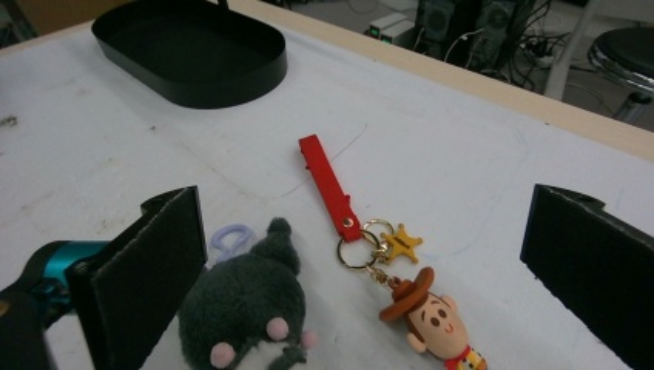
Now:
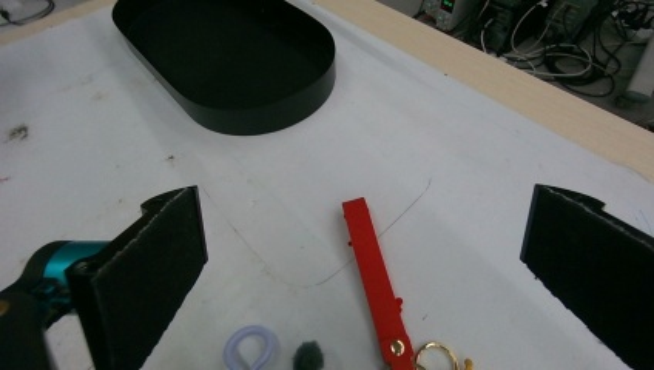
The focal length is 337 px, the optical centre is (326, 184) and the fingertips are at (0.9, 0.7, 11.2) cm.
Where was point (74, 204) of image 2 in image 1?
[68, 165]
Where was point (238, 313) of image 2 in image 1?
[220, 220]
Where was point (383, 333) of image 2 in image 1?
[336, 217]
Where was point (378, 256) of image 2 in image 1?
[330, 172]
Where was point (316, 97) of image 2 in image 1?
[273, 77]
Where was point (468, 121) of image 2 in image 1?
[393, 87]
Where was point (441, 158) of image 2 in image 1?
[374, 110]
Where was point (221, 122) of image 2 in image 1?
[196, 97]
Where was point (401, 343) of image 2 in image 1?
[350, 219]
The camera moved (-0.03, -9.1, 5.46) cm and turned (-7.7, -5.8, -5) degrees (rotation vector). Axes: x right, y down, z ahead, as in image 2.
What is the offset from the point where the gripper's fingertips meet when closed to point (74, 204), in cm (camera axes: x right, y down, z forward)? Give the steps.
Same point in image 1: (68, 165)
Lens distortion: small
With the camera's turn undone = (68, 165) rotated by (7.7, 5.8, 5) degrees = (118, 102)
Shift in y = 102 − 204 = -102 px
Pixels from centre = 102 − 184 = -82 px
Depth = (focal length × move down − pixels from centre × move ahead) ÷ shift = (337 × (-9.1) − (-82) × 5.46) ÷ (-102) = (-3066.7 − (-447.72)) ÷ (-102) = -2618.98 ÷ (-102) = 25.7 cm
Right of the camera ≈ -19.5 cm
Down from the camera ≈ 1.5 cm
Offset = (right, down, depth) − fingertips = (-19.5, 1.5, 25.7) − (0.9, 0.7, 11.2) = (-20.4, 0.8, 14.5) cm
If I closed now, would that point be between the fingertips? no
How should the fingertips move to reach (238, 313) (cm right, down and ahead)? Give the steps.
Same point in image 1: (220, 220)
Lens distortion: small
With the camera's turn undone = (220, 220) rotated by (7.7, 5.8, 5) degrees = (256, 167)
Shift in y = 167 − 313 = -146 px
Pixels from centre = 167 − 184 = -17 px
Depth = (focal length × move down − pixels from centre × move ahead) ÷ shift = (337 × (-9.1) − (-17) × 5.46) ÷ (-146) = (-3066.7 − (-92.82)) ÷ (-146) = -2973.88 ÷ (-146) = 20.4 cm
Right of the camera = (x − centre x) × depth ÷ focal length = (238 − 326) × 20.4 ÷ 337 = -5.3 cm
Down from the camera = (y − centre y) × depth ÷ focal length = (313 − 184) × 20.4 ÷ 337 = 7.8 cm
Offset = (right, down, depth) − fingertips = (-5.3, 7.8, 20.4) − (0.9, 0.7, 11.2) = (-6.2, 7.1, 9.2) cm
If I closed now, would that point be between the fingertips? no
